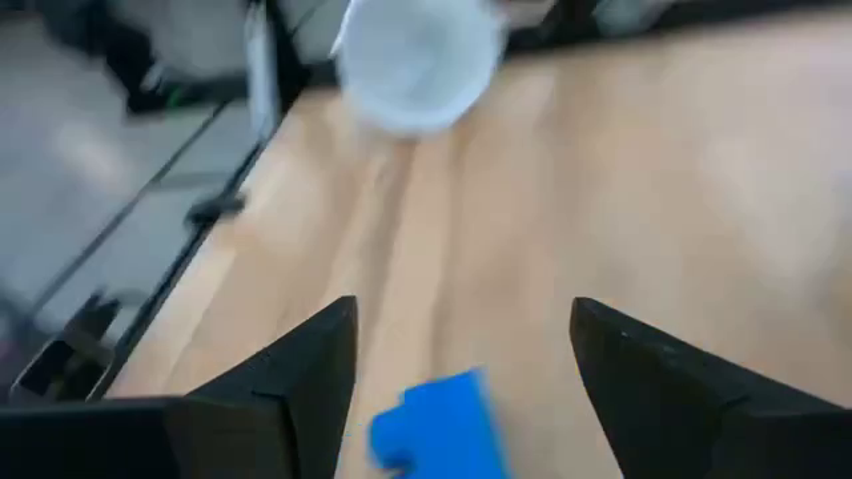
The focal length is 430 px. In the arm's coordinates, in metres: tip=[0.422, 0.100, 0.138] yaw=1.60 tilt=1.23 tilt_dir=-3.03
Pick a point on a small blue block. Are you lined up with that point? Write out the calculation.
Small blue block: at (433, 437)
Going straight down, the gripper lands: below the picture
Gap right in the picture: about -0.032 m
Gap up in the picture: about 0.018 m
Picture right, in the arm's axes = (cos(yaw), sin(yaw)) = (cos(1.60), sin(1.60)) = (-0.029, 1.000)
Picture up, in the arm's axes = (-sin(yaw), cos(yaw)) = (-1.000, -0.029)
Move = gap right * picture right + gap up * picture up = -0.032 * (-0.029, 1.000) + 0.018 * (-1.000, -0.029) = (-0.017, -0.033) m
Target = tip + move = (0.422, 0.100) + (-0.017, -0.033) = (0.405, 0.067) m
Distance to move = sqrt((-0.017)^2 + (-0.033)^2) = 0.037 m
Lined up (within 0.02 m)? 0.037 >= 0.02, so no
